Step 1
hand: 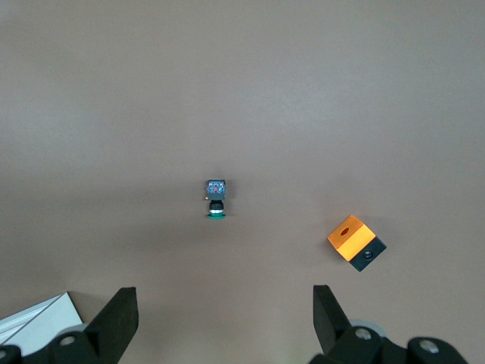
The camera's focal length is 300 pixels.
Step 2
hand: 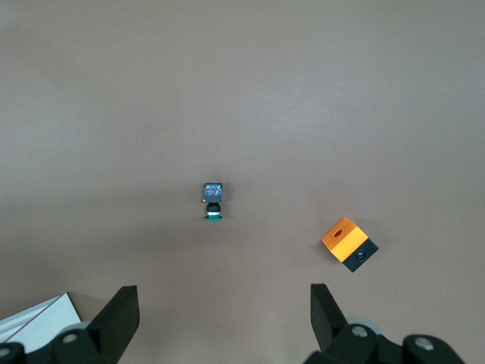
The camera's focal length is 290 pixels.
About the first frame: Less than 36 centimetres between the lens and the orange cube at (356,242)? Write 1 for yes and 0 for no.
0
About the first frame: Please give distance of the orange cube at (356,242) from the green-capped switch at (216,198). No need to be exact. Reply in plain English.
In the real scene, the orange cube at (356,242) and the green-capped switch at (216,198) are separated by 28 centimetres, point to point.
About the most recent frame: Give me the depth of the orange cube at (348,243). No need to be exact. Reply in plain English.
The estimated depth of the orange cube at (348,243) from the camera is 56 centimetres.
